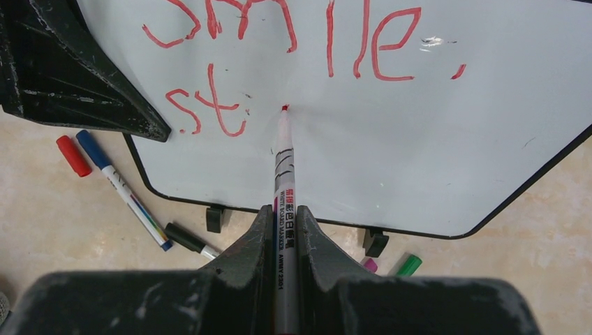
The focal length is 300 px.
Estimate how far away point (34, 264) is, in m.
0.30
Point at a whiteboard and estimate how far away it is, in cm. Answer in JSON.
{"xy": [434, 88], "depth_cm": 16.9}
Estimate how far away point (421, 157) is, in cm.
20.9
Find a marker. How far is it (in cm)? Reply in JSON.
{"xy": [89, 144], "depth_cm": 28.9}
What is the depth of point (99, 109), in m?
0.18
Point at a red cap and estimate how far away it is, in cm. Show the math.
Pixel: (66, 146)
Edges: (61, 137), (86, 175)
Span in pixels = √((86 − 61)² + (175 − 137)²) = 45 px
Real span ≈ 4.3 cm
Distance = focal length × real span / span in pixels = 300 × 4.3 / 45 = 28.7 cm
